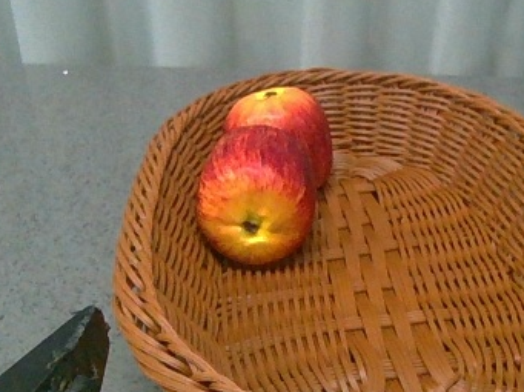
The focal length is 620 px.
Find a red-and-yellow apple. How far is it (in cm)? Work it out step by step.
Pixel: (257, 192)
Edge pixels: (256, 125), (256, 263)
Apparent size = 263 - 125 = 138 px
Real size ≈ 7.5 cm
Distance = focal length * real size / apparent size = 620 * 7.5 / 138 = 33.7 cm
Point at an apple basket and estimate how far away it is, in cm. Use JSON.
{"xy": [420, 363], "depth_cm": 28.1}
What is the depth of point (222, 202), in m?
0.318
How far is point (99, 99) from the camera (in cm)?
59.1
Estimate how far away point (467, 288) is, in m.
0.329
